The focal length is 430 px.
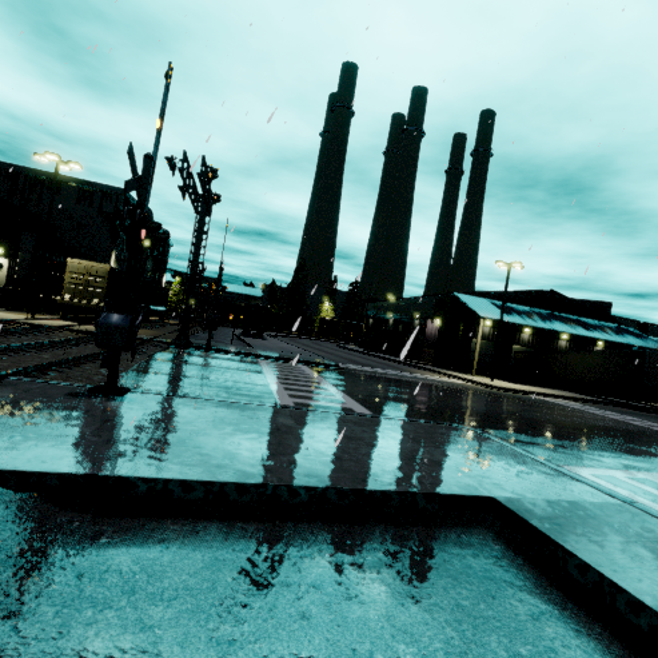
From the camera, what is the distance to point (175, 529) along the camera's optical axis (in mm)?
4939

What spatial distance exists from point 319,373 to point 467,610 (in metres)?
18.9

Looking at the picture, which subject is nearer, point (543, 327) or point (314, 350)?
point (543, 327)

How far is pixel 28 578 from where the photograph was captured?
11.7 ft

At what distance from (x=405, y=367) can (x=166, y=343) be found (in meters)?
22.3

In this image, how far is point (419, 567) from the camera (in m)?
4.74

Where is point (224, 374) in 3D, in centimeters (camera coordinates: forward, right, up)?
(1685, -397, -181)

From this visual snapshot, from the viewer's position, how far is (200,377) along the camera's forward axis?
50.1 feet

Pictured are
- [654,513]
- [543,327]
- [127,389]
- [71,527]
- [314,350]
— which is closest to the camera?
[71,527]

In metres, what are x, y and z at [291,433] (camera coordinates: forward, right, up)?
(8.12, -0.68, -1.99)

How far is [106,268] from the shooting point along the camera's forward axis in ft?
98.7

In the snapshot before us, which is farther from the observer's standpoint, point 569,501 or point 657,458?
point 657,458

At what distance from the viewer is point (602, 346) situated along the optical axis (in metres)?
47.5

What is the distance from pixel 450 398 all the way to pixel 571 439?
6.99 metres

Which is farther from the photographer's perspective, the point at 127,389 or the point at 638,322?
the point at 638,322

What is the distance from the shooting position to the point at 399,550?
508cm

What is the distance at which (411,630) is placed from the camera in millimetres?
3681

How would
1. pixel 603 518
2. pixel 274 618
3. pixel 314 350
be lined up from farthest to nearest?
pixel 314 350 > pixel 603 518 > pixel 274 618

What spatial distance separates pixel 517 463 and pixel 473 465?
123cm

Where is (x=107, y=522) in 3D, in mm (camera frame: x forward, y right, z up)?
(4905, -2437, -2163)

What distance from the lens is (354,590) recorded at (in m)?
4.17

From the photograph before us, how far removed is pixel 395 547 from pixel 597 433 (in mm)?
14414

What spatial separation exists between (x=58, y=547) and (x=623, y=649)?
17.6 feet
